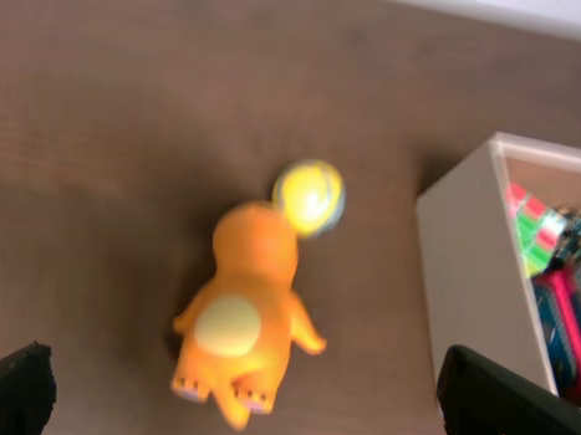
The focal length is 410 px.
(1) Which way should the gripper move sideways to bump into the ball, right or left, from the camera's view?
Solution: Right.
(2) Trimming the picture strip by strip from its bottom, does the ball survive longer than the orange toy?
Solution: Yes.
